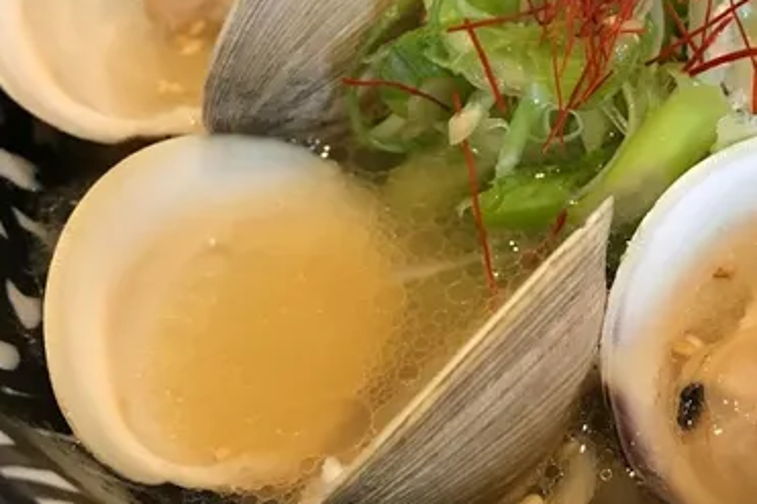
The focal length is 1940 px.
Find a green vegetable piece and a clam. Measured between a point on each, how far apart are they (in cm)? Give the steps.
Green vegetable piece: at (658, 152), depth ≈ 25.9 cm
Clam: at (309, 319), depth ≈ 26.1 cm
Offset across the image ≈ 5.2 cm
Depth offset = 26.1 - 25.9 = 0.2 cm
Total distance = √(offset across the image² + depth offset²) = √(5.2² + 0.2²) = 5.2 cm
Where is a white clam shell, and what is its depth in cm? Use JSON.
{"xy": [747, 205], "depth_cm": 25.9}
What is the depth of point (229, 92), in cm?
26.6
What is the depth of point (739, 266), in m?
0.258
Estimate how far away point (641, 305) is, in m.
0.246
